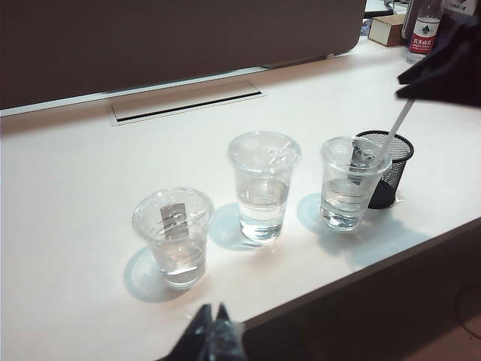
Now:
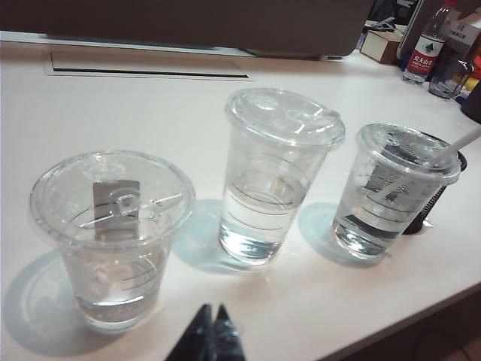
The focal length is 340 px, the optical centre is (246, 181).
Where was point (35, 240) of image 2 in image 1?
[132, 242]
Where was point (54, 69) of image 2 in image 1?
[117, 120]
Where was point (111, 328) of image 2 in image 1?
[182, 286]
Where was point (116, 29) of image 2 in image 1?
[155, 76]
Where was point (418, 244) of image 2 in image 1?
[389, 214]
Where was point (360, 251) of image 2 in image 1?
[339, 225]
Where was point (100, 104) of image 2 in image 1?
[153, 143]
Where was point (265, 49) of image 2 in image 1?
[275, 62]
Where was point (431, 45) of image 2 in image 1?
[426, 27]
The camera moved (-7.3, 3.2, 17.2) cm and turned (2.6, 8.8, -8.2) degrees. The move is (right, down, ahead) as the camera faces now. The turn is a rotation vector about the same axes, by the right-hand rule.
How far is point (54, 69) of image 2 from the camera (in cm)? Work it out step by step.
In image 1: (117, 120)
Lens distortion: small
Without the rotation = (117, 120) rotated by (-2.6, -8.8, 8.2) degrees = (65, 109)
Shift in y = 109 - 69 = 40 px
Pixels from centre = 109 - 181 = -72 px
Depth = (focal length * move down - pixels from centre * move ahead) / shift = (340 * 3.2 - (-72) * 17.2) / 40 = (1088 - (-1238.4)) / 40 = 2326.4 / 40 = 58.2 cm
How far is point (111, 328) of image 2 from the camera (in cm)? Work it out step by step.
In image 1: (182, 286)
Lens distortion: small
Without the rotation = (182, 286) rotated by (-2.6, -8.8, 8.2) degrees = (108, 294)
Shift in y = 294 - 328 = -34 px
Pixels from centre = 294 - 181 = 113 px
Depth = (focal length * move down - pixels from centre * move ahead) / shift = (340 * 3.2 - 113 * 17.2) / (-34) = (1088 - 1943.6) / (-34) = -855.6 / (-34) = 25.2 cm
